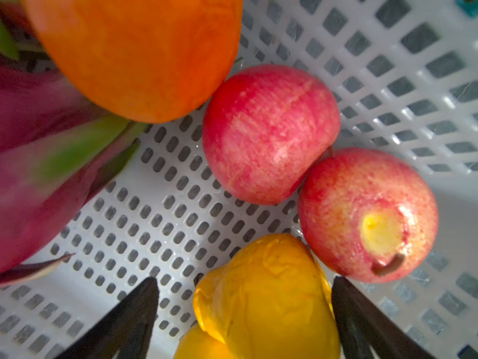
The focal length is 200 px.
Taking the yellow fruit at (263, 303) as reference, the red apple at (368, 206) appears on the right side in the photo.
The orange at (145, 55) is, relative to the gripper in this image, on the left.
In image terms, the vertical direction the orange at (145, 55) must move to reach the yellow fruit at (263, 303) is down.
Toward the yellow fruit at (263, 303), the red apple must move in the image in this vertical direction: down.
